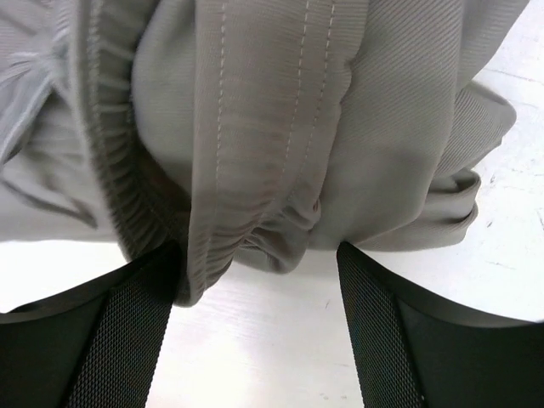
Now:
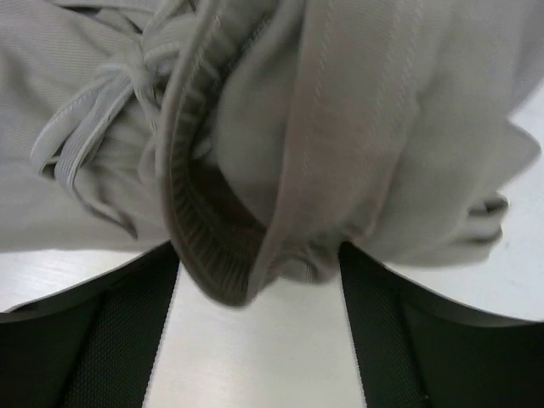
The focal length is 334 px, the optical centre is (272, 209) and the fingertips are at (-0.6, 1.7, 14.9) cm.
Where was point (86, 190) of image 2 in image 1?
[30, 178]
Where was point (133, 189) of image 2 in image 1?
[82, 175]
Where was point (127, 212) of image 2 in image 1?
[82, 201]
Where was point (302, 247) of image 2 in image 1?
[244, 234]
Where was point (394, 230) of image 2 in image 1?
[346, 212]
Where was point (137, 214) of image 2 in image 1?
[93, 202]
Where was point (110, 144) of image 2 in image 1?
[46, 129]
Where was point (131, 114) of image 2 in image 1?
[61, 99]
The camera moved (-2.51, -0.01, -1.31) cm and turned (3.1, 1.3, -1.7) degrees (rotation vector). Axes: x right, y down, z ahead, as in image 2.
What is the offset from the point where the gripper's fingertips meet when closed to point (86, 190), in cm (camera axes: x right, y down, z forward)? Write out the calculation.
Same point in image 1: (30, 178)
Lens distortion: small
Without the rotation = (30, 178) rotated by (-3.1, -1.3, 1.7) degrees = (20, 188)
Parallax in x = 20 - 86 = -66 px
Pixels from centre = 20 - 272 = -252 px
Depth = (focal length · move right - pixels from centre · move ahead) / parallax = (334 · (-2.51) - (-252) · (-1.31)) / (-66) = (-838.34 - 330.12) / (-66) = -1168.46 / (-66) = 17.7 cm
Right of the camera = (x - centre x) · depth / focal length = (86 - 272) · 17.7 / 334 = -9.9 cm
Down from the camera = (y - centre y) · depth / focal length = (190 - 209) · 17.7 / 334 = -1.0 cm
From the fingertips = (right, down, depth) - fingertips = (-9.9, -1.0, 17.7) - (-0.6, 1.7, 14.9) = (-9.3, -2.7, 2.8) cm
Between the fingers? no
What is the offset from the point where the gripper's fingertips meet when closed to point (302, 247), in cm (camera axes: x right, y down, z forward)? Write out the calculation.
Same point in image 1: (244, 234)
Lens distortion: small
Without the rotation = (244, 234) rotated by (-3.1, -1.3, 1.7) degrees = (235, 251)
Parallax in x = 235 - 302 = -67 px
Pixels from centre = 235 - 272 = -37 px
Depth = (focal length · move right - pixels from centre · move ahead) / parallax = (334 · (-2.51) - (-37) · (-1.31)) / (-67) = (-838.34 - 48.47) / (-67) = -886.81 / (-67) = 13.2 cm
Right of the camera = (x - centre x) · depth / focal length = (302 - 272) · 13.2 / 334 = 1.2 cm
Down from the camera = (y - centre y) · depth / focal length = (247 - 209) · 13.2 / 334 = 1.5 cm
From the fingertips = (right, down, depth) - fingertips = (1.2, 1.5, 13.2) - (-0.6, 1.7, 14.9) = (1.8, -0.2, -1.7) cm
Between the fingers? maybe
